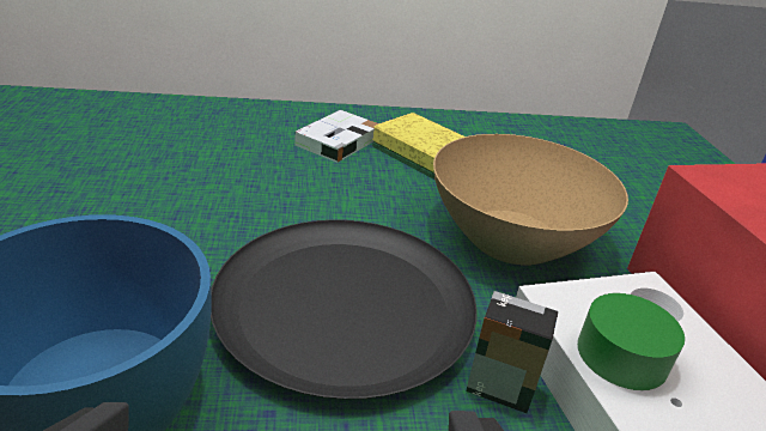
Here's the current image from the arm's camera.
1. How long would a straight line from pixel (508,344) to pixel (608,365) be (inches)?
2.2in
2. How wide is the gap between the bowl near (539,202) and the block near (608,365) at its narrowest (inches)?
1.1in
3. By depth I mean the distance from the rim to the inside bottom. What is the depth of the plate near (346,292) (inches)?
0.4in
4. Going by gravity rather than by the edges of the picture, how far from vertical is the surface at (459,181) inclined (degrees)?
35 deg
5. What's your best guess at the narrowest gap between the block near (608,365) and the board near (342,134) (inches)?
9.8in
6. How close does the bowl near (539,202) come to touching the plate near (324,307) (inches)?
1.0in
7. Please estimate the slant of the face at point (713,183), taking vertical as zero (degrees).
90 deg
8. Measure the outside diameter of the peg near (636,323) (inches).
2.0in
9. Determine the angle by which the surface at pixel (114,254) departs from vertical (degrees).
6 deg
